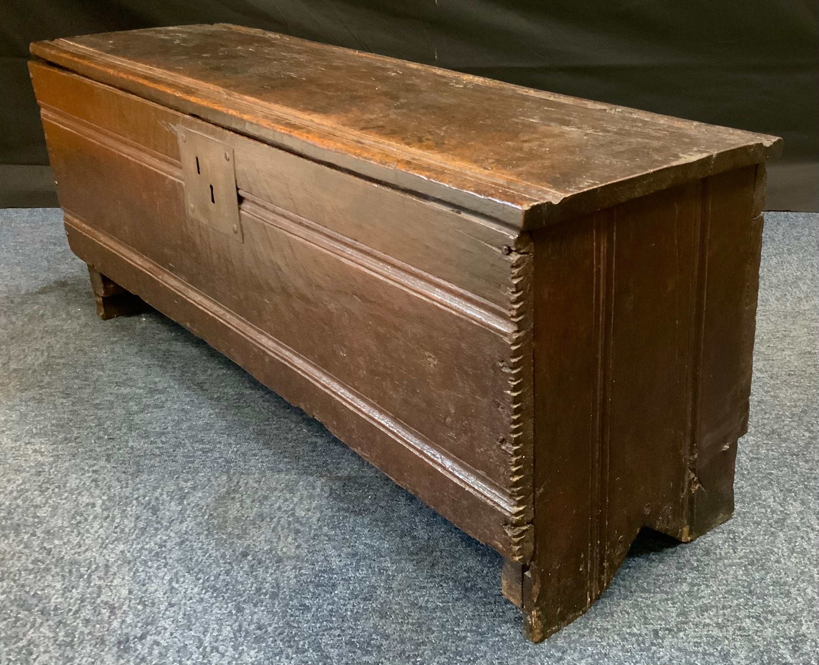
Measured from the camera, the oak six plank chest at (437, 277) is 1.90 metres away.
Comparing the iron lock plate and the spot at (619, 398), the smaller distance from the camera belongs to the spot at (619, 398).
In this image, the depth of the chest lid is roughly 2.12 metres.
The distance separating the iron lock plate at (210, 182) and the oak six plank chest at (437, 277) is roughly 0.58 metres.
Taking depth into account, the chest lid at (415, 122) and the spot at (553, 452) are 0.54 metres apart.
